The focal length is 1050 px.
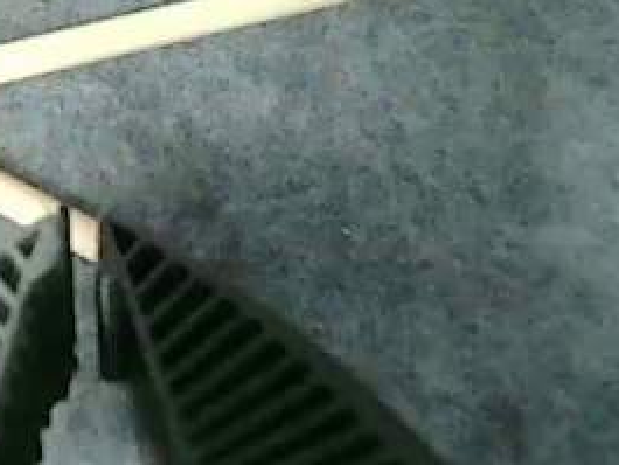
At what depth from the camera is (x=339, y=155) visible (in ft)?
0.521

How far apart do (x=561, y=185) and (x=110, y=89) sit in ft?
0.224

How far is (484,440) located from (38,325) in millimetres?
71

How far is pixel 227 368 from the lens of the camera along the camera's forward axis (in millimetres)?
105

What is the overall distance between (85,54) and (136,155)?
1.7cm

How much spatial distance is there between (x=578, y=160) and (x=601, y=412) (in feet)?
0.117

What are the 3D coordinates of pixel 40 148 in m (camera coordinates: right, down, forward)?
(-0.041, -0.012, 0.156)

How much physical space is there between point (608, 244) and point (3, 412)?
3.73 inches

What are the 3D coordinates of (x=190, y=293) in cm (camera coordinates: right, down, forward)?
(-1.3, 0.7, 11.5)

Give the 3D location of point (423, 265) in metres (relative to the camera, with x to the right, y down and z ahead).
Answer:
(0.016, 0.005, 0.158)

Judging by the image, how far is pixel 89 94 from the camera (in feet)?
0.517

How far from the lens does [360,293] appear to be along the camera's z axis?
15.7cm

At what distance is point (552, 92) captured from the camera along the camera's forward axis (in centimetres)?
16.1

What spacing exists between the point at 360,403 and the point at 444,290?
0.058 m

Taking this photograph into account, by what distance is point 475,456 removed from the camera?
15.5 cm

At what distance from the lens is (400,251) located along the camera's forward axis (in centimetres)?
15.8

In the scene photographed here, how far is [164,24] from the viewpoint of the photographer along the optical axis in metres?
0.156

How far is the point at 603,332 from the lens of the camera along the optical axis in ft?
0.518
